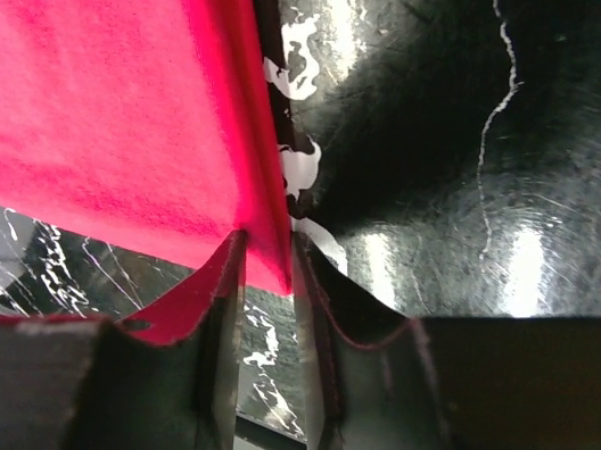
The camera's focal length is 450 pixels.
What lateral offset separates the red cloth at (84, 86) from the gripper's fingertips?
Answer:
left by 57 mm
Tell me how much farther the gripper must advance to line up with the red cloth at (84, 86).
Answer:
32 mm
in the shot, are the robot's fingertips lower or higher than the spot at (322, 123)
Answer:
lower
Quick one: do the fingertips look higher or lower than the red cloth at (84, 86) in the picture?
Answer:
lower
